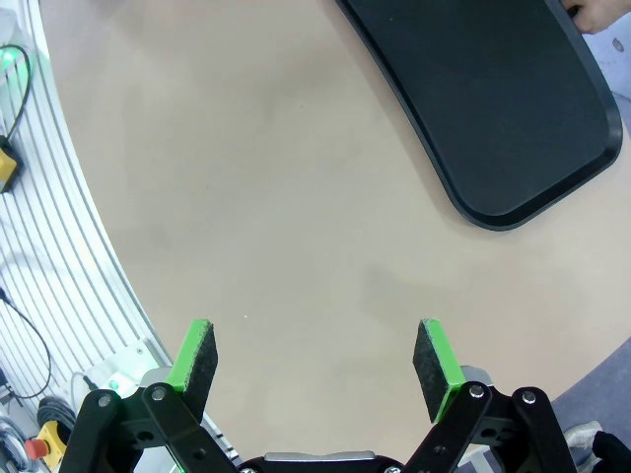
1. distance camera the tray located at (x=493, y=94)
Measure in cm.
30.8
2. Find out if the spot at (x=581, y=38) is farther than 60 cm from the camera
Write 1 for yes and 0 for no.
0
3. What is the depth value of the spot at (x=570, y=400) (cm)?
121.4
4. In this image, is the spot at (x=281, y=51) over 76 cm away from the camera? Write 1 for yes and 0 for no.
0
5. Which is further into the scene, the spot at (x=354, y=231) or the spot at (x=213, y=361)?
spot at (x=354, y=231)
